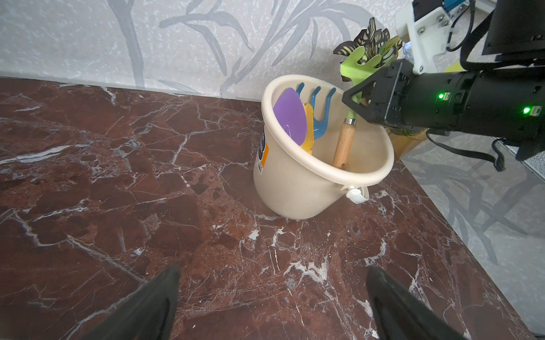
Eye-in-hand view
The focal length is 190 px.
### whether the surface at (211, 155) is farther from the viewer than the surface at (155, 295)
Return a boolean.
True

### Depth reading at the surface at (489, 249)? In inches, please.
20.4 inches

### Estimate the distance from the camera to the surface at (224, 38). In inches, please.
18.1 inches

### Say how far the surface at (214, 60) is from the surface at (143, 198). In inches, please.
14.2 inches

